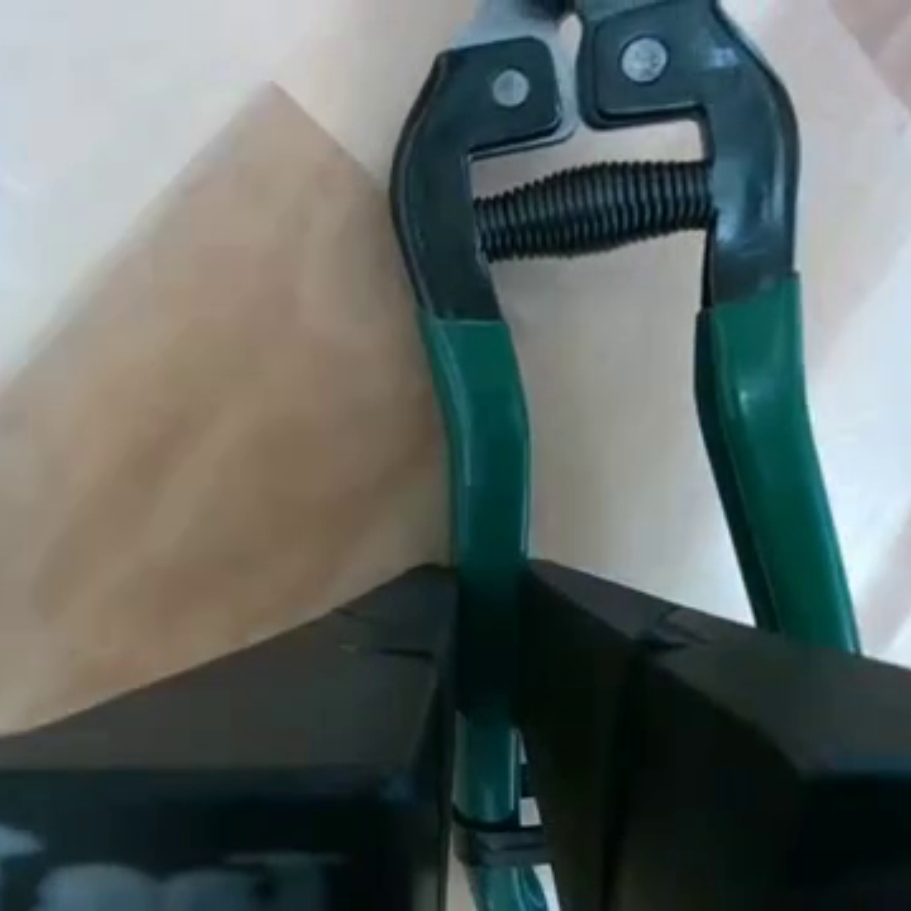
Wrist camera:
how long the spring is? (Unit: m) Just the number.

0.027

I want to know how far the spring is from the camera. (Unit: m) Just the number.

0.093

